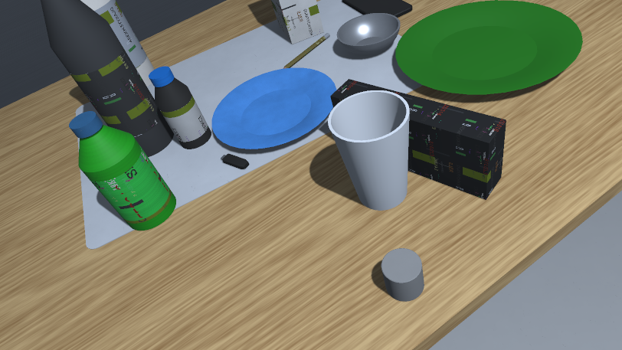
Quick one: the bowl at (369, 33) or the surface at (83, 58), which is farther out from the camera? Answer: bowl at (369, 33)
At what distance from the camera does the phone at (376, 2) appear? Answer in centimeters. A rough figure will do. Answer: 83
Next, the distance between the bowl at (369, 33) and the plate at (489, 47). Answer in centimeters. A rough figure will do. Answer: 20
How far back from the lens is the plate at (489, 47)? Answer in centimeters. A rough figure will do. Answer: 65
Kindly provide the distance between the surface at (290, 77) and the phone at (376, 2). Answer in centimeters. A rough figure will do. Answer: 26
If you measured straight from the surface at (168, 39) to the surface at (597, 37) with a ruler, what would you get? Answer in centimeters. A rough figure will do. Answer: 80
